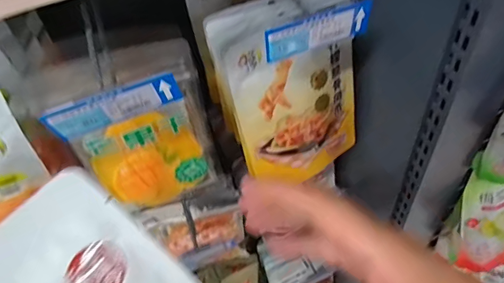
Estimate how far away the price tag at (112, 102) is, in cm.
32.4
